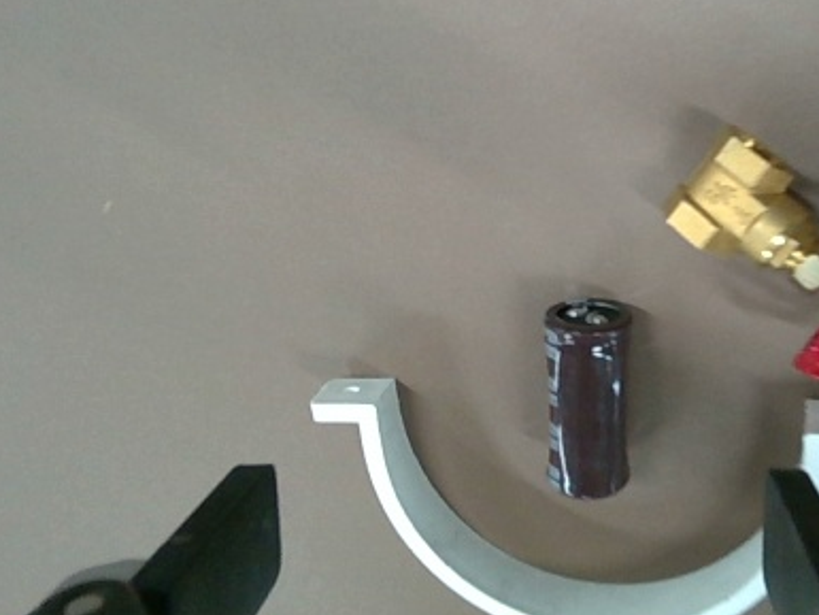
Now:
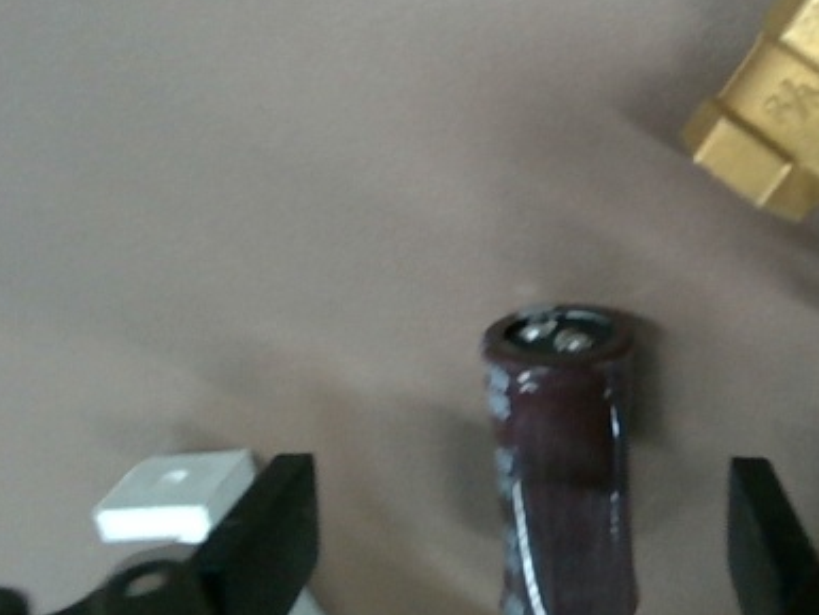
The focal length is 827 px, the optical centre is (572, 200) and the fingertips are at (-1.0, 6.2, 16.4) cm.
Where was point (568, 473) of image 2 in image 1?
[589, 394]
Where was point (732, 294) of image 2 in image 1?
[694, 298]
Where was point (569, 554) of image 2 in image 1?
[588, 441]
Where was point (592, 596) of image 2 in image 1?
[600, 468]
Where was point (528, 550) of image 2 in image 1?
[562, 438]
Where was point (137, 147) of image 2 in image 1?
[342, 190]
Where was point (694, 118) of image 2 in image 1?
[670, 196]
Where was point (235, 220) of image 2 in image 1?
[398, 236]
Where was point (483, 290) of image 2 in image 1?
[545, 286]
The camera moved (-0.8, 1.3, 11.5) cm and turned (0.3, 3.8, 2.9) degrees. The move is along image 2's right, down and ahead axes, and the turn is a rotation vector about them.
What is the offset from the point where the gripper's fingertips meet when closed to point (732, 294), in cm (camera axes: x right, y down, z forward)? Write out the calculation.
Match in image 1: (694, 298)
Lens distortion: small
With the camera's turn undone = (694, 298) rotated by (-0.3, -3.8, -2.9) degrees = (643, 297)
Parallax in x = 643 - 732 = -89 px
Pixels from centre = 643 - 572 = 71 px
Depth = (focal length * move right - pixels from centre * move ahead) / parallax = (827 * (-0.8) - 71 * 11.5) / (-89) = (-661.6 - 816.5) / (-89) = -1478.1 / (-89) = 16.6 cm
Right of the camera = (x - centre x) * depth / focal length = (732 - 572) * 16.6 / 827 = 3.2 cm
Down from the camera = (y - centre y) * depth / focal length = (294 - 200) * 16.6 / 827 = 1.9 cm
Offset = (right, down, depth) - fingertips = (3.2, 1.9, 16.6) - (-1.0, 6.2, 16.4) = (4.2, -4.3, 0.2) cm
Between the fingers? no
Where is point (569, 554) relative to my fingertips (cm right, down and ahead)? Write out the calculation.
Match in image 1: (588, 441)
Lens distortion: small
With the camera's turn undone = (588, 441) rotated by (-0.3, -3.8, -2.9) degrees = (545, 446)
Parallax in y = 446 - 554 = -108 px
Pixels from centre = 446 - 200 = 246 px
Depth = (focal length * move down - pixels from centre * move ahead) / parallax = (827 * 1.3 - 246 * 11.5) / (-108) = (1075.1 - 2829) / (-108) = -1753.9 / (-108) = 16.2 cm
Right of the camera = (x - centre x) * depth / focal length = (569 - 572) * 16.2 / 827 = -0.1 cm
Down from the camera = (y - centre y) * depth / focal length = (554 - 200) * 16.2 / 827 = 6.9 cm
Offset = (right, down, depth) - fingertips = (-0.1, 6.9, 16.2) - (-1.0, 6.2, 16.4) = (0.9, 0.7, -0.2) cm
Between the fingers? yes
